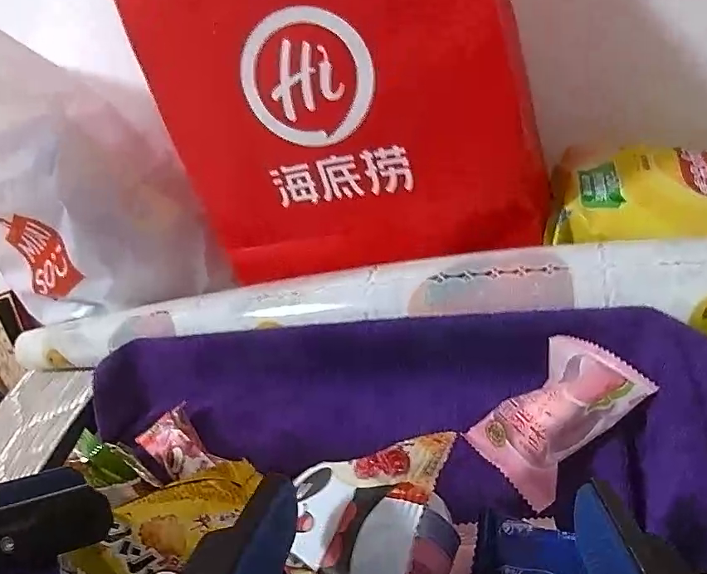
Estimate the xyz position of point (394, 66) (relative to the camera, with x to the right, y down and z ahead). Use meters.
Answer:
(0.017, -0.114, 0.247)

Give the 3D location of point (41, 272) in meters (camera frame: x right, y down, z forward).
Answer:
(-0.282, -0.022, 0.400)

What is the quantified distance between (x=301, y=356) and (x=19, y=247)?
12.42 inches

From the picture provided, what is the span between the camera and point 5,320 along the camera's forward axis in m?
0.712

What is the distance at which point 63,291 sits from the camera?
0.400m

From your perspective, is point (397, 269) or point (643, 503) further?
point (397, 269)

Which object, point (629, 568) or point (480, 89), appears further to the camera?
point (480, 89)

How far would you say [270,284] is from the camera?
1.022 feet

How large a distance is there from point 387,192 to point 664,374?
18.1cm

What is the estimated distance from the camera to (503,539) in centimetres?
13.9

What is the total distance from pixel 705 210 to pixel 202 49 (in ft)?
1.027

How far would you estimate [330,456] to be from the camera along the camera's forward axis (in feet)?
0.765

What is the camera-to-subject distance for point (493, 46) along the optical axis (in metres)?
0.221

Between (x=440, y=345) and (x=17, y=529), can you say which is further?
(x=440, y=345)

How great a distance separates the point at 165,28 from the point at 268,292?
7.16 inches

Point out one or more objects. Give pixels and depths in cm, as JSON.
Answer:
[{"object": "red bag", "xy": [335, 63], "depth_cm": 25.8}]

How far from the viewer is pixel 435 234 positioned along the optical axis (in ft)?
0.970

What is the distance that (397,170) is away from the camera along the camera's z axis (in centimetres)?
28.2
